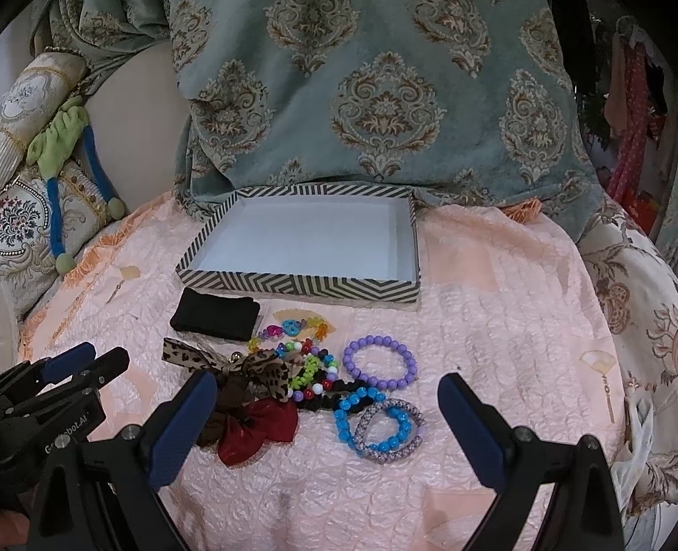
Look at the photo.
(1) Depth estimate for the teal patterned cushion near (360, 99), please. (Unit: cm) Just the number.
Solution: 43.8
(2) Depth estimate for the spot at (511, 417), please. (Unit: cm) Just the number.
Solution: 19.5
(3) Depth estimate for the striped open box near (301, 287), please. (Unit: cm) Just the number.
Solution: 32.7
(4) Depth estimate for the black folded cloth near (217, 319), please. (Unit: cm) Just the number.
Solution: 29.2
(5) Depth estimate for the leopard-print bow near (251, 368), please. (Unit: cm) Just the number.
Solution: 22.2
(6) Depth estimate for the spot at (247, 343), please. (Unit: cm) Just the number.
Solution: 28.9
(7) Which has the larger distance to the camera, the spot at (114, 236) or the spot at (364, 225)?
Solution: spot at (114, 236)
